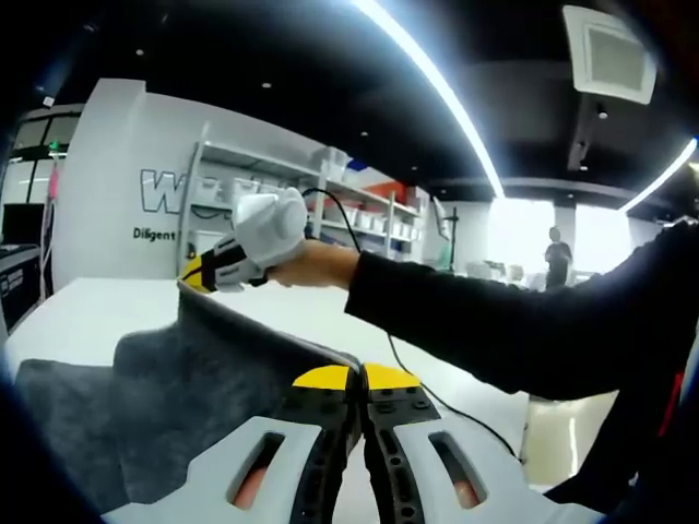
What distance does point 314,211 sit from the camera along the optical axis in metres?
3.317

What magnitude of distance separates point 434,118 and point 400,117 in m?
0.465

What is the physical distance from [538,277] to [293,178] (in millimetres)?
5058

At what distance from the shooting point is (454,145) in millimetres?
3185

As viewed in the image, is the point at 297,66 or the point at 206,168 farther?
the point at 206,168

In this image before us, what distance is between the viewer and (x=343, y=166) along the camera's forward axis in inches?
116.35

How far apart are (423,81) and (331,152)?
1.473 m

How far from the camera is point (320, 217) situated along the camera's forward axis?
2.667 meters

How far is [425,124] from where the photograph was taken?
2748mm

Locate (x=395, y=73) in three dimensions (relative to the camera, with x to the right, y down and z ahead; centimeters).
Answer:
(43.8, -195.2, 180.0)

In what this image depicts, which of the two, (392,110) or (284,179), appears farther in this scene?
(284,179)

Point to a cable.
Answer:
(447, 405)

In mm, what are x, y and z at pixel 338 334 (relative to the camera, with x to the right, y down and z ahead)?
(-38, 179, 544)

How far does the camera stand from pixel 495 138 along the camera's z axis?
2.799m

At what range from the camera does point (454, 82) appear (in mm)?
1895

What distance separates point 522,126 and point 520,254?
10.671 feet

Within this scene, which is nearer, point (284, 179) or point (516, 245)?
point (284, 179)

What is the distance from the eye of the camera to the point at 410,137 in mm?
3105

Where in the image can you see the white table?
[76, 311]

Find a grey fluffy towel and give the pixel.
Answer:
[186,382]
